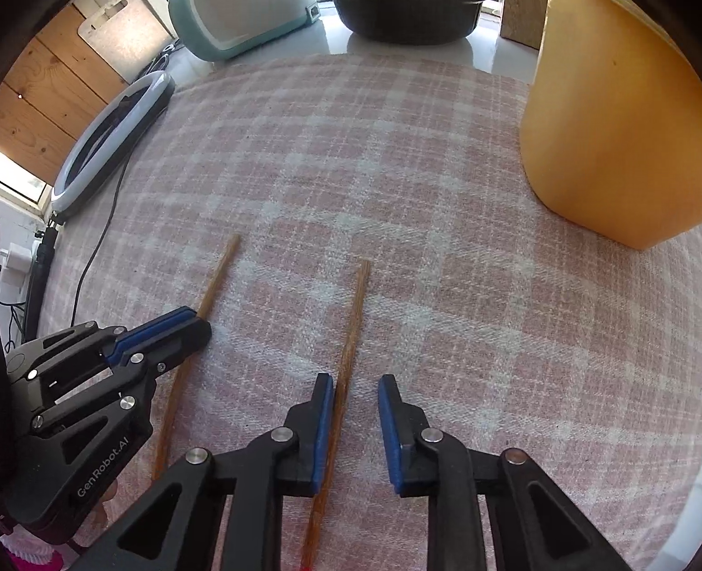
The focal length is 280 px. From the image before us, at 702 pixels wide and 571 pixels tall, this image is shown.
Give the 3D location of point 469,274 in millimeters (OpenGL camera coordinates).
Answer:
(59, 6, -130)

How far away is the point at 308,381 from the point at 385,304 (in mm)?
53

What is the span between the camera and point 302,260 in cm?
14.6

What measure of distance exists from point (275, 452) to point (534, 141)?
0.610 feet

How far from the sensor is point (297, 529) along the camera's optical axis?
106 millimetres

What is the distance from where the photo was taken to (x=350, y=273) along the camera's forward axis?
0.140 metres

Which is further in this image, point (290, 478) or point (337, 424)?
point (337, 424)

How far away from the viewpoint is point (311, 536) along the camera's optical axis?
0.104m

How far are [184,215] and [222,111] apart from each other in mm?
113

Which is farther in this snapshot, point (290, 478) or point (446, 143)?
point (446, 143)

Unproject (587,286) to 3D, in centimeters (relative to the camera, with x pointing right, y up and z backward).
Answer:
(13.4, 0.3, -11.7)

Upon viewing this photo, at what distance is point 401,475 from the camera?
6.3 centimetres

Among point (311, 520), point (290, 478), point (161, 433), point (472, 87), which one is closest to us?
point (290, 478)

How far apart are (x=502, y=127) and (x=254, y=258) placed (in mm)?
186

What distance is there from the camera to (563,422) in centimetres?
10.1

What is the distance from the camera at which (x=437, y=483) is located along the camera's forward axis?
0.057m

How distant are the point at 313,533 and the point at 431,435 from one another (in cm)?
10.2

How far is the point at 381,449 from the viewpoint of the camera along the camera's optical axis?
11.5cm

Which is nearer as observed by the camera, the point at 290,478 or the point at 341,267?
the point at 290,478

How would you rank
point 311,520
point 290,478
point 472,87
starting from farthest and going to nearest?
1. point 472,87
2. point 311,520
3. point 290,478

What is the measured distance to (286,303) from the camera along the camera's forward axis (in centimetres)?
14.2

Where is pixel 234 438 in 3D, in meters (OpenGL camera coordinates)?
(-0.064, -0.082, -0.126)

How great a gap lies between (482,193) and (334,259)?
0.303 ft
